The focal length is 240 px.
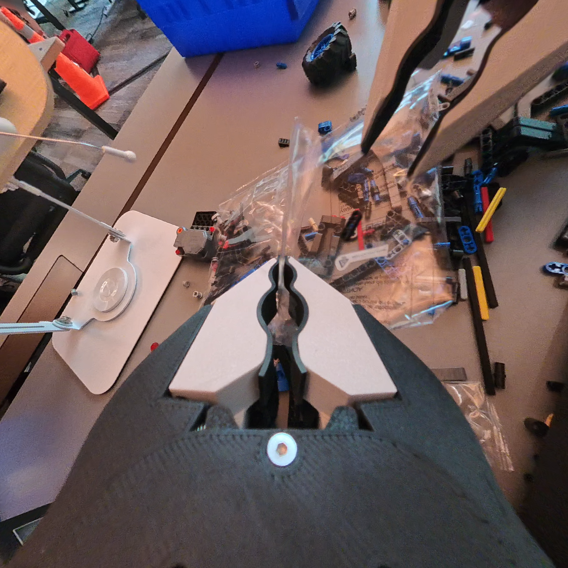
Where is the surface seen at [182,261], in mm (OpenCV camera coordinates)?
(-127, -28, 299)

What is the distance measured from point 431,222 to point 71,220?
0.567 meters

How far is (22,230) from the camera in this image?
1.056m

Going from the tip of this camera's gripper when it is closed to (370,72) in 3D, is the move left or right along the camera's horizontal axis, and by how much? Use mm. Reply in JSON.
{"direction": "right", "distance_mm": 99}

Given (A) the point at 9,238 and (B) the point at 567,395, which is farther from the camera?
(A) the point at 9,238

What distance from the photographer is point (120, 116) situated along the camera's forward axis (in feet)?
7.098

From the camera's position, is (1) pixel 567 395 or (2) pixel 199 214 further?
(2) pixel 199 214

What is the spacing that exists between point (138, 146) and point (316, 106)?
32.9cm

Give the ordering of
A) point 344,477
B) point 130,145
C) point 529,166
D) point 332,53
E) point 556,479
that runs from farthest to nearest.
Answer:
point 130,145 → point 332,53 → point 529,166 → point 556,479 → point 344,477

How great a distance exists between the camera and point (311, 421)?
0.184m

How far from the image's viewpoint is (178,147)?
37.5cm

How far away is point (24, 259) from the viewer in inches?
42.98

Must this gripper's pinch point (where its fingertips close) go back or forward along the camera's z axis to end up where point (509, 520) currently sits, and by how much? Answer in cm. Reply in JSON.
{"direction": "back", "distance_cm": 10.9}

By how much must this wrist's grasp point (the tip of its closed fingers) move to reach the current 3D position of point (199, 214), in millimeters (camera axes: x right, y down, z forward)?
(-110, -75, 158)

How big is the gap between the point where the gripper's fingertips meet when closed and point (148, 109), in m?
0.505

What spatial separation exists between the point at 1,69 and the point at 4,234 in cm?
129.0

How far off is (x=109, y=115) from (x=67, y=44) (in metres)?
1.255

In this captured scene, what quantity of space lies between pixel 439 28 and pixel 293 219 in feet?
0.335

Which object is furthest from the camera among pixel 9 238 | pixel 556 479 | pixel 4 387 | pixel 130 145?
pixel 9 238

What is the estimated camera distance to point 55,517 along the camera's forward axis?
1.72 inches

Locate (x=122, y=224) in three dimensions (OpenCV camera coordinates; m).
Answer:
(-0.247, -0.091, 0.365)

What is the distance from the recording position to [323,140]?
0.260 metres

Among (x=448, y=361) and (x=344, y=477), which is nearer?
(x=344, y=477)

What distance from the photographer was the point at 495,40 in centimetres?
8.8

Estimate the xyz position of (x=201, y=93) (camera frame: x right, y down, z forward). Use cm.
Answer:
(-13.6, -31.7, 39.6)

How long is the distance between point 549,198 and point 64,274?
60.0cm

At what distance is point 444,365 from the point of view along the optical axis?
170 mm
